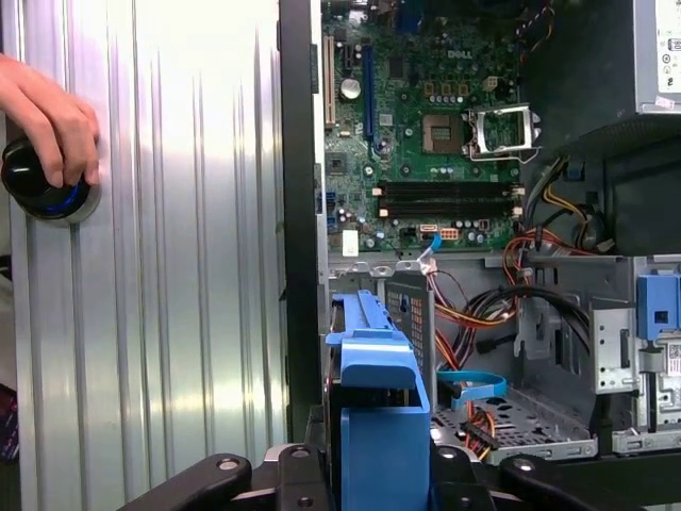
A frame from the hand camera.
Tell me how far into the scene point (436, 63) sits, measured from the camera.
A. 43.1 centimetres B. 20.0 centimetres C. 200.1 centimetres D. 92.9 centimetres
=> A
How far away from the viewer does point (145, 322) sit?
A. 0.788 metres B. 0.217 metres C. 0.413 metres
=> C
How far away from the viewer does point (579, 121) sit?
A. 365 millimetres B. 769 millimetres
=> A
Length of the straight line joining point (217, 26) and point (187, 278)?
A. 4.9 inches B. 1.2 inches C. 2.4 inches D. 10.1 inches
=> D
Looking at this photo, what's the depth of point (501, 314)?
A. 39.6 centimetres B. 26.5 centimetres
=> A
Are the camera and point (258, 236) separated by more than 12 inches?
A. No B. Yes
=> B
